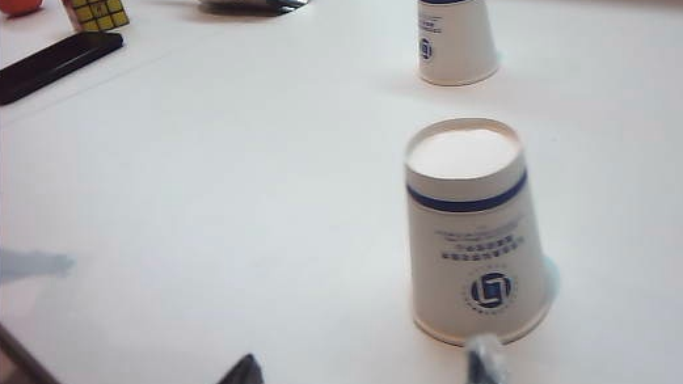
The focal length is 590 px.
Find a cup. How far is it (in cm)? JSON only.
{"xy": [479, 265], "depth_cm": 25.9}
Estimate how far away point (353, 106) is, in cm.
50.5
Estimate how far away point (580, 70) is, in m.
0.51
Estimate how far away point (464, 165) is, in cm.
25.0
